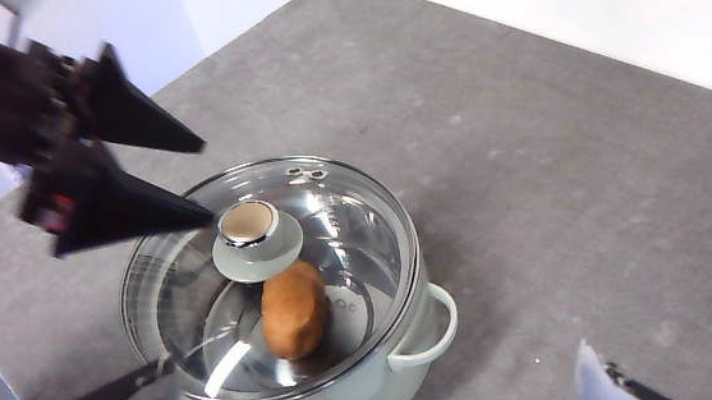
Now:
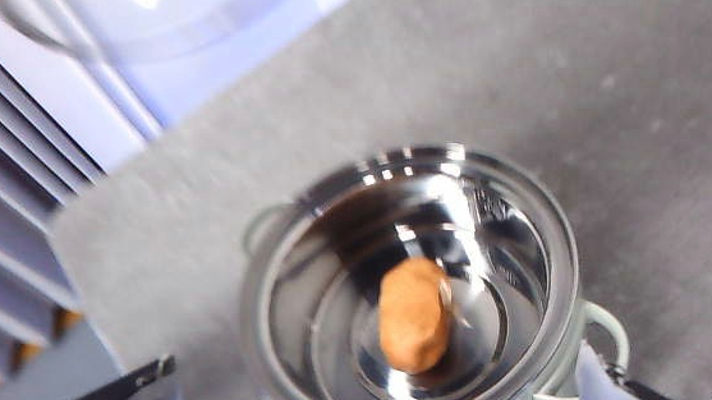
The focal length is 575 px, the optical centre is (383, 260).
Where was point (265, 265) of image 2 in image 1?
[156, 272]
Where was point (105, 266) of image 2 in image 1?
out of view
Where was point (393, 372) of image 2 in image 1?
[277, 364]
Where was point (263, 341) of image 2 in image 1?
[156, 338]
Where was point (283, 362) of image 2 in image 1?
[174, 355]
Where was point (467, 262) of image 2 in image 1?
[340, 267]
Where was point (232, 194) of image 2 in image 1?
hidden
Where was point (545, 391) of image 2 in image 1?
[396, 352]
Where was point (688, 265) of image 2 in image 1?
[517, 262]
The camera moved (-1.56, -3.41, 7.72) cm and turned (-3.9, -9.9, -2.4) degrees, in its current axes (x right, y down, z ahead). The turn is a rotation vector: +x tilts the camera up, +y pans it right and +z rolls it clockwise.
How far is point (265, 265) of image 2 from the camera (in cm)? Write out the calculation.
In image 1: (156, 272)
Lens distortion: small
Without the rotation = (156, 272) rotated by (3.9, 9.9, 2.4) degrees = (265, 226)
Parallax in y = 226 − 265 = -39 px
Pixels from centre = 226 − 260 = -34 px
Depth = (focal length × move down − pixels from centre × move ahead) / parallax = (575 × (-3.41) − (-34) × 7.72) / (-39) = (-1960.75 − (-262.48)) / (-39) = -1698.27 / (-39) = 43.5 cm
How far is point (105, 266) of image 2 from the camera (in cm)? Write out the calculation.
In image 1: out of view, so can't triangulate
Estimated depth ≈ 65.9 cm
